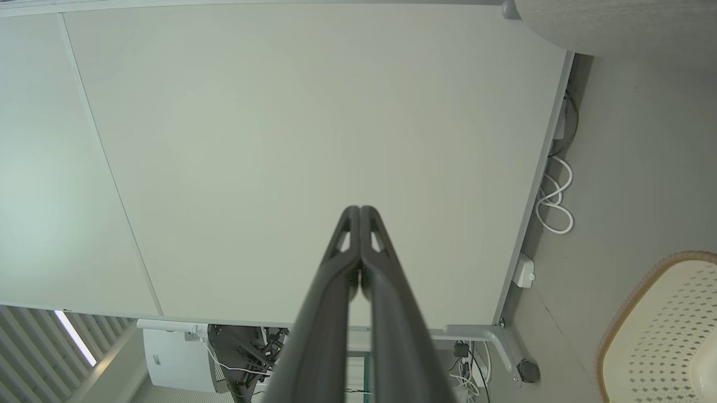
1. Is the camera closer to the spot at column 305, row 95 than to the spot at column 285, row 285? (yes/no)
Yes
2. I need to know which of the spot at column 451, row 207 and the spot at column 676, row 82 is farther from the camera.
The spot at column 451, row 207
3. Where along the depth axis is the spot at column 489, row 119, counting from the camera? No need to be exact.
0.68 m
